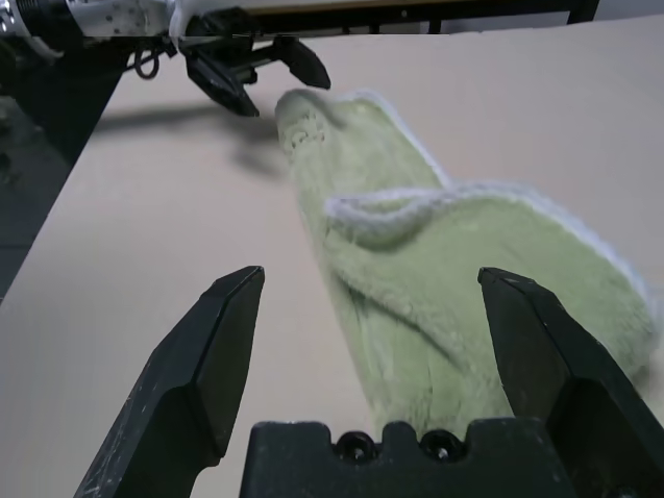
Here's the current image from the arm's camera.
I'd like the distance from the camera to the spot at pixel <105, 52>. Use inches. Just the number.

14

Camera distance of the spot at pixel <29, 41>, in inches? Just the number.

12

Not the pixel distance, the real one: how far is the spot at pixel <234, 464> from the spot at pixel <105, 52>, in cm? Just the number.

36

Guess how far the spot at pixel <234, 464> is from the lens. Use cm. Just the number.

16

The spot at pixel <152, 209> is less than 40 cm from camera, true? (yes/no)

Yes

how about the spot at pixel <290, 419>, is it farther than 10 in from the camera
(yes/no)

No

